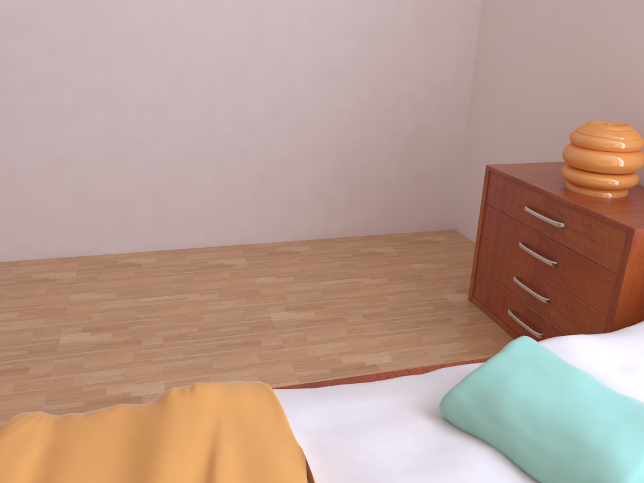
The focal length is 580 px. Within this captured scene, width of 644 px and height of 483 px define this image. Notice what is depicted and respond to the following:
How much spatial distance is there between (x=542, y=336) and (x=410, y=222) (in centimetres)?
141

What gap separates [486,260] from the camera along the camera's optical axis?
2.47 m

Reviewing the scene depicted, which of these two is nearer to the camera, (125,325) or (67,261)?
(125,325)

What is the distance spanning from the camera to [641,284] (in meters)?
1.77

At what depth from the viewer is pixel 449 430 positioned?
1.28m

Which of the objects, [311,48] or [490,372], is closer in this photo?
[490,372]

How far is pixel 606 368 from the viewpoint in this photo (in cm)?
142

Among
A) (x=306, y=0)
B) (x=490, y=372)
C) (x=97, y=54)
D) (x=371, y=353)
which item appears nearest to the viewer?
(x=490, y=372)

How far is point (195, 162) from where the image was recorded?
296 centimetres

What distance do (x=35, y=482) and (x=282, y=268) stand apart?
186 cm

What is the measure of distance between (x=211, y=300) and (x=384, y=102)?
1.42 metres

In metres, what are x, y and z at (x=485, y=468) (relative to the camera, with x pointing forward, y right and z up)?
(1.17, 0.33, -0.46)

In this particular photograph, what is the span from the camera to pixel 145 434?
1220 mm

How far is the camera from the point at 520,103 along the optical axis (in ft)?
9.29

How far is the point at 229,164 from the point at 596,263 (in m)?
1.84

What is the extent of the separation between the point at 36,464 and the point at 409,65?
260 centimetres

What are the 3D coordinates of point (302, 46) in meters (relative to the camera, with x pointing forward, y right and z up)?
(2.91, -0.10, 0.97)

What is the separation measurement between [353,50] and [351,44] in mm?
31

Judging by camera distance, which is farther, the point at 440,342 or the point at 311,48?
the point at 311,48

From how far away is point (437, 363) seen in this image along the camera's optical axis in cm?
213

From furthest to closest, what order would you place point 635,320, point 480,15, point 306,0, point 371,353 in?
point 480,15 > point 306,0 > point 371,353 > point 635,320

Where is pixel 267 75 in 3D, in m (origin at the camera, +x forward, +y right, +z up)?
(2.91, -0.27, 0.83)

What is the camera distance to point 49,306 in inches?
96.2
